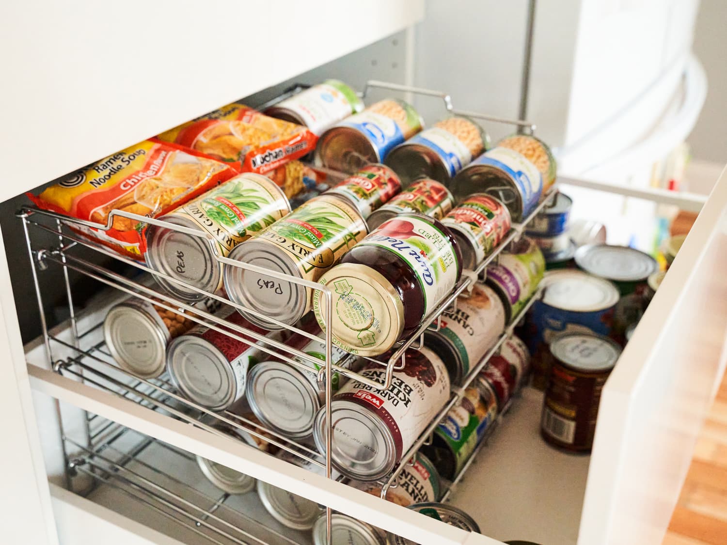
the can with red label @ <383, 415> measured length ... 10.9 centimeters
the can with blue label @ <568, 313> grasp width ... 10.3 centimeters
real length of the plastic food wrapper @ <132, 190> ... 14.6 centimeters
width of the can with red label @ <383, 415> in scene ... 6.6 centimeters
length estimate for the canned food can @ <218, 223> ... 11.1 centimeters
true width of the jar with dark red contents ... 6.9 centimeters
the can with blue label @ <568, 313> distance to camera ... 108.9 centimeters
